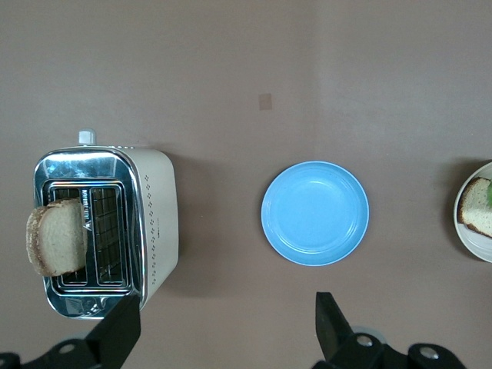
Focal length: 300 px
Operator: Looking at the picture, what's the actual width of the blue plate? (in mm) Answer in JSON.
Robot: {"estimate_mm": 197}
Operator: Check which of the blue plate and the toaster is farther from the camera. Answer in JSON.
Robot: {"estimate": "blue plate"}
